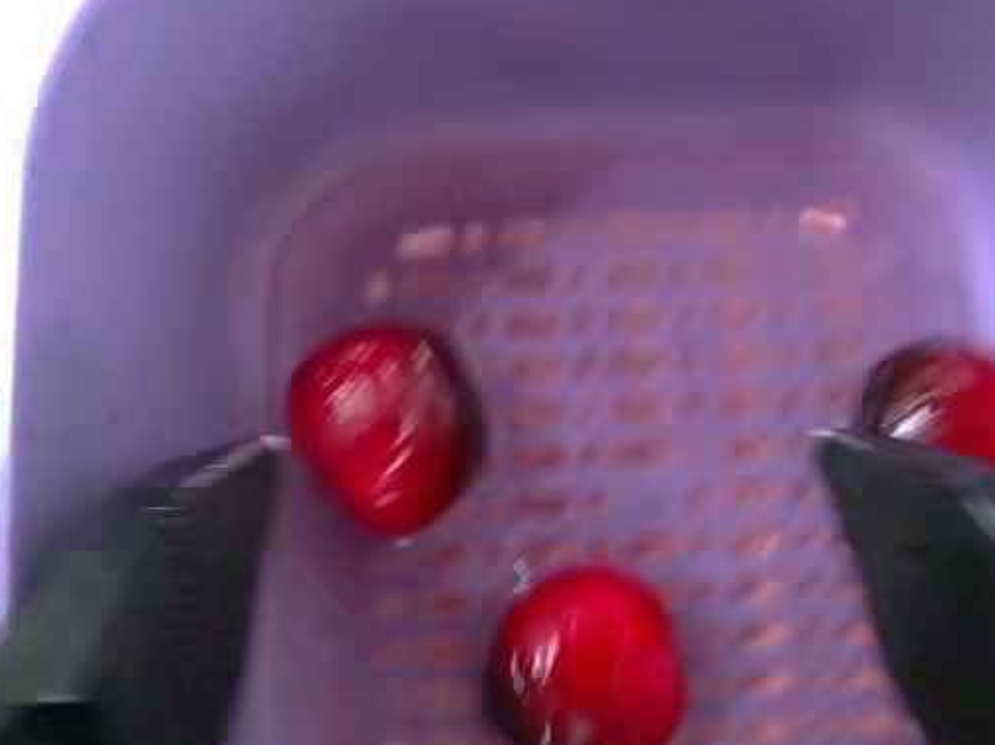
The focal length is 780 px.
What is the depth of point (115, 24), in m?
0.081
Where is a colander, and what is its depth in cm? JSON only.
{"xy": [682, 165], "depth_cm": 13.4}
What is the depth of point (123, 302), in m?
0.090
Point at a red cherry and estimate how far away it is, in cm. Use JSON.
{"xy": [585, 670], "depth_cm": 11.2}
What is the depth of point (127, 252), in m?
0.092
